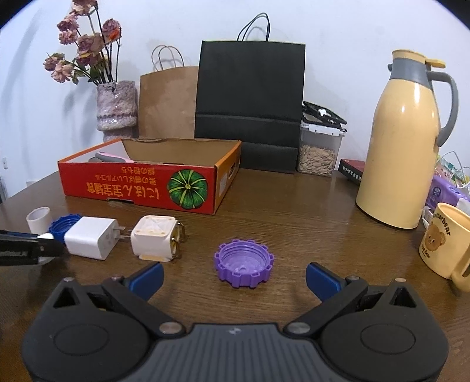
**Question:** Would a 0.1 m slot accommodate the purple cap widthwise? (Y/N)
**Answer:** Y.

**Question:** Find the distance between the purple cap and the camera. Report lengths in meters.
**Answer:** 0.199 m.

